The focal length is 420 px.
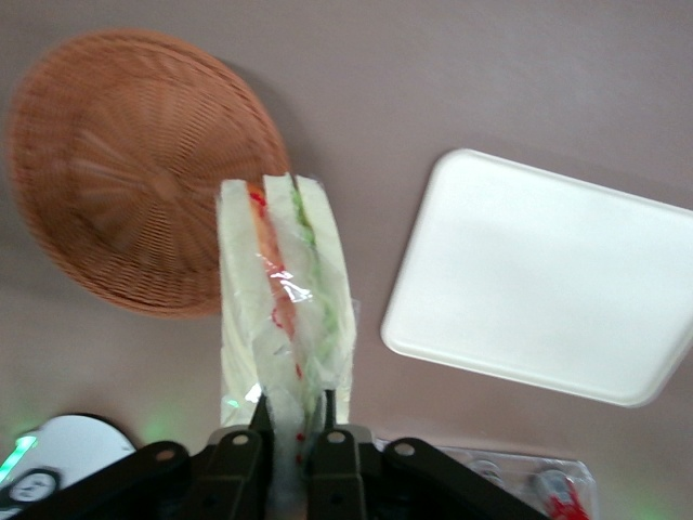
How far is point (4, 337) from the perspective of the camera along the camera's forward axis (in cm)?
56.9

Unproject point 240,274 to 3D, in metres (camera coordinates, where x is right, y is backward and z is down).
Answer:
(-0.046, -0.178, 0.004)

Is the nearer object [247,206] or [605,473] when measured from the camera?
[247,206]

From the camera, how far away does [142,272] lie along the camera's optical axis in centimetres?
50.6

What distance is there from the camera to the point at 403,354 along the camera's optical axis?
1.843ft

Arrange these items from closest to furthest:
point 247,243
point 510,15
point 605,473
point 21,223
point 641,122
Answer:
point 247,243
point 510,15
point 641,122
point 21,223
point 605,473

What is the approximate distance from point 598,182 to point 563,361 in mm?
238

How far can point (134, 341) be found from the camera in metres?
0.566

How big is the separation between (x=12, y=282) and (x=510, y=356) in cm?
65.5

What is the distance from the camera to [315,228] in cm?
19.2

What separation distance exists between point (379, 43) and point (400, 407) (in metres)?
0.461

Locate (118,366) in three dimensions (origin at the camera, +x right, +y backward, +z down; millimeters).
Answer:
(-322, -583, 141)

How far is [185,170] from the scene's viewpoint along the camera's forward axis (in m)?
0.465

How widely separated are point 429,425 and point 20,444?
22.76 inches

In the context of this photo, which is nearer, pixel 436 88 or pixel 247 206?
pixel 247 206

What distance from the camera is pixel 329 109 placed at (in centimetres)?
44.7

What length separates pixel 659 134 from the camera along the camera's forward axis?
1.469ft
